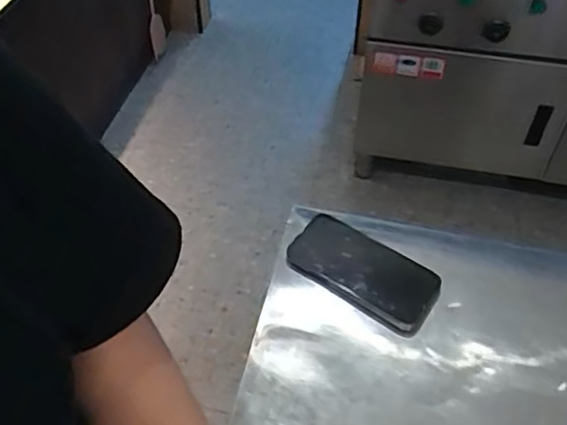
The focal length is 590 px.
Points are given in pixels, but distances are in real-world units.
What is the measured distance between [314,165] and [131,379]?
1.48m

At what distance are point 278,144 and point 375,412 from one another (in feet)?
4.21

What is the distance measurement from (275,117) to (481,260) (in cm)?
127.5

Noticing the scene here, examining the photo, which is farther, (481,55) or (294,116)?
(294,116)

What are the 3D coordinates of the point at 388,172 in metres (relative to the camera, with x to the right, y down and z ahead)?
(0.302, -0.119, 1.707)

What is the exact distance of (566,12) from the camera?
1.12 meters

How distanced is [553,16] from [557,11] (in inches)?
0.45

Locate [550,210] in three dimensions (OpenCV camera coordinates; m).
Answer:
(0.724, -0.011, 1.631)

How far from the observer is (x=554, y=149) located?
141.1cm

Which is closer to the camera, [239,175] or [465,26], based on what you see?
[465,26]

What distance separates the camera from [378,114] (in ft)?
5.00

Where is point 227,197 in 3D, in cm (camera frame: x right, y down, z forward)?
(-15.9, -4.5, 167.2)

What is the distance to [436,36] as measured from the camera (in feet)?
4.10

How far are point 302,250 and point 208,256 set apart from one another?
0.89 meters

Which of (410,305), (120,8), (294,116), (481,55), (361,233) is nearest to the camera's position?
(410,305)

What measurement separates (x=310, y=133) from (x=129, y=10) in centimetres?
67.6

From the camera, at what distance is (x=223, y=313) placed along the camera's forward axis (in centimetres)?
147.8

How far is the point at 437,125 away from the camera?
4.820 ft

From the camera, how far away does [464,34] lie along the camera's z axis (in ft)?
4.04

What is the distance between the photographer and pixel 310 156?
69.69 inches

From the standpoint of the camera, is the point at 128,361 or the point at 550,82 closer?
the point at 128,361

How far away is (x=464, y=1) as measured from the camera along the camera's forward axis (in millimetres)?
1169

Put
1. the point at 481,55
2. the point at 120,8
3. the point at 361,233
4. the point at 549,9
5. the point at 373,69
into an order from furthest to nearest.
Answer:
the point at 120,8, the point at 373,69, the point at 481,55, the point at 549,9, the point at 361,233
